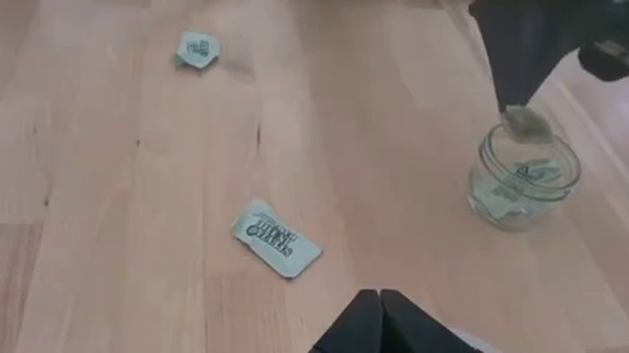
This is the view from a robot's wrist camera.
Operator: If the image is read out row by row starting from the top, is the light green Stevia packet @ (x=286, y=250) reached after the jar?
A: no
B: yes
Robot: B
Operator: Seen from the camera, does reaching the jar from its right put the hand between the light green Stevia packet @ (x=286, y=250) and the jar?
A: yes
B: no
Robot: B
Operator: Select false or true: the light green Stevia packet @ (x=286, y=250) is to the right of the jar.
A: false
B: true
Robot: A
